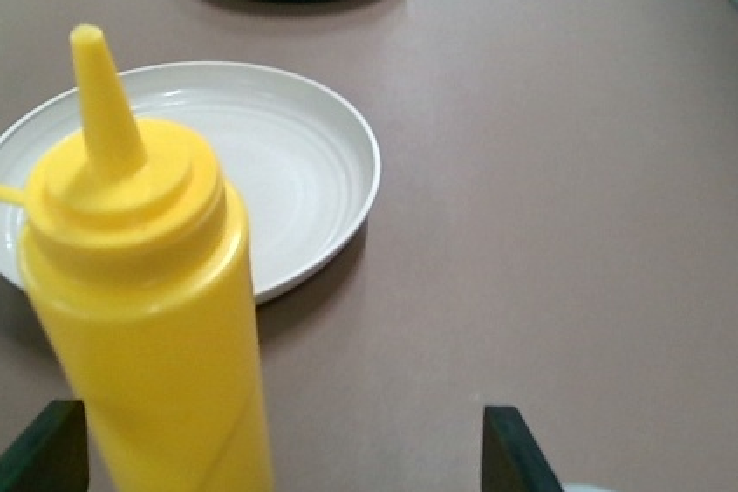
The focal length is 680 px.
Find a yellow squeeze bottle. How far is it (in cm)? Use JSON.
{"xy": [135, 236], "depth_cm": 12.1}
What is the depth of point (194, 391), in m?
0.147
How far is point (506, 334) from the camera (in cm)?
28.7
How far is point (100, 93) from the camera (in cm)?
11.6
